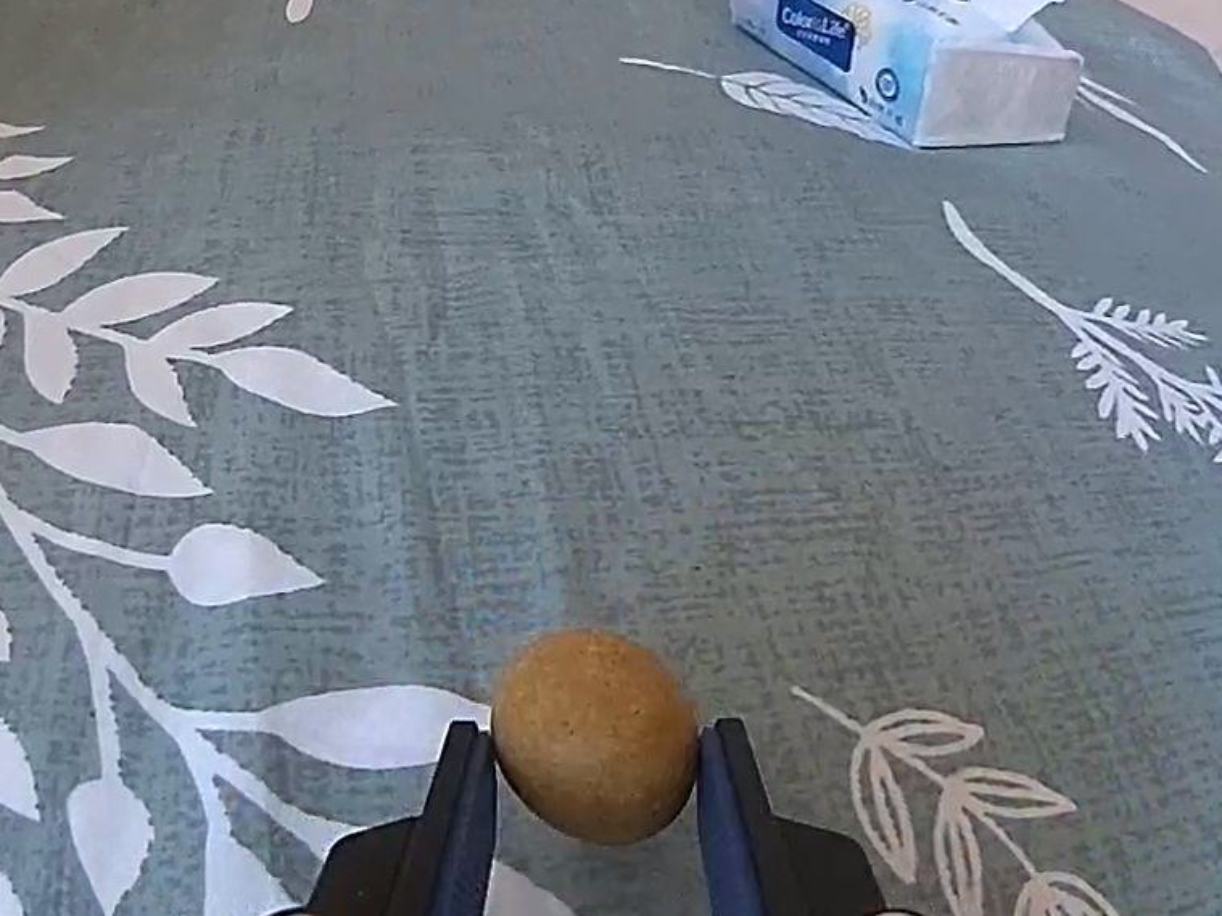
(1) The tissue box at column 905, row 41 never gets reached by a sideways scan starting at the image centre if the scan goes which way, right or left?
Solution: Left
(2) If this image were split down the middle into two tiles, which tile would hold the part of the tissue box at column 905, row 41, left or right?
Solution: Right
